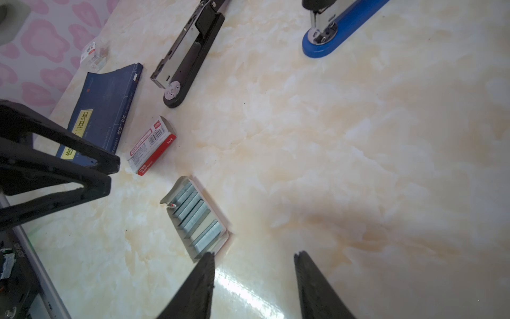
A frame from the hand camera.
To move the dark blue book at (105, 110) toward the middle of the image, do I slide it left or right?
right

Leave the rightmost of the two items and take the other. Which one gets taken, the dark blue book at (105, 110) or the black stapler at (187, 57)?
the dark blue book

